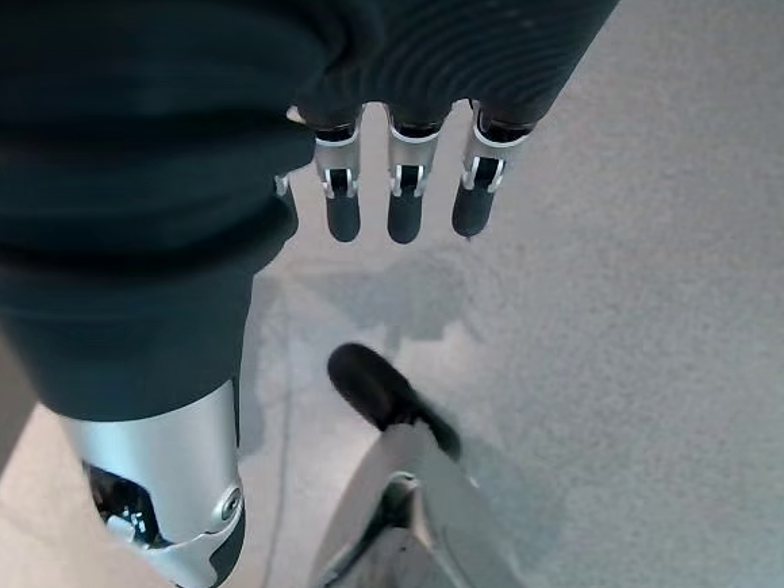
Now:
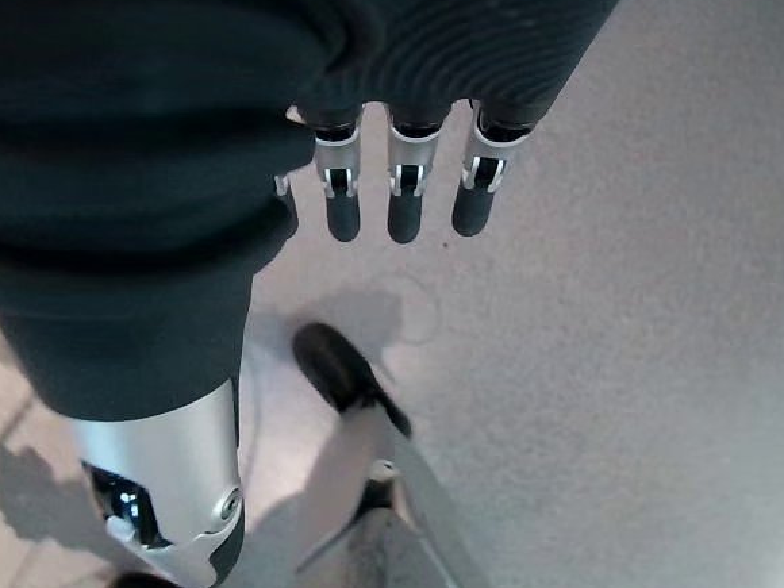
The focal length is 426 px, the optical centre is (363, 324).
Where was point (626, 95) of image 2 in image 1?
[646, 38]
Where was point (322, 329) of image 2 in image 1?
[356, 348]
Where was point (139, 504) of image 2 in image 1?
on the gripper
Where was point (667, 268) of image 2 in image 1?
[725, 221]
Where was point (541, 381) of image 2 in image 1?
[597, 368]
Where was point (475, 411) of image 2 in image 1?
[528, 409]
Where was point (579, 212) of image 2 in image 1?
[612, 178]
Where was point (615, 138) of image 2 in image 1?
[641, 88]
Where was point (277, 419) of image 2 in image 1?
[327, 443]
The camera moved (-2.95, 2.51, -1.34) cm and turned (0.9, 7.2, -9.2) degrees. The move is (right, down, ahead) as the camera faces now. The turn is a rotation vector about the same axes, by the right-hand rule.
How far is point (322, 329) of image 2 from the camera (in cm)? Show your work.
Match in image 1: (356, 348)
Lens distortion: small
Corrected for the turn = (356, 348) rotated by (-0.9, -7.2, 9.2) degrees = (298, 349)
Disparity in x = 298 − 322 = -24 px
Pixels from centre = 298 − 363 = -65 px
Depth = (focal length × move right − pixels from centre × move ahead) ÷ disparity = (426 × (-2.95) − (-65) × (-1.34)) ÷ (-24) = (-1256.7 − 87.1) ÷ (-24) = -1343.8 ÷ (-24) = 56.0 cm
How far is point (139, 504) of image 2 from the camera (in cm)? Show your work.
Match in image 1: it moves with the camera, so can't triangulate
Depth by eye ≈ 10.8 cm
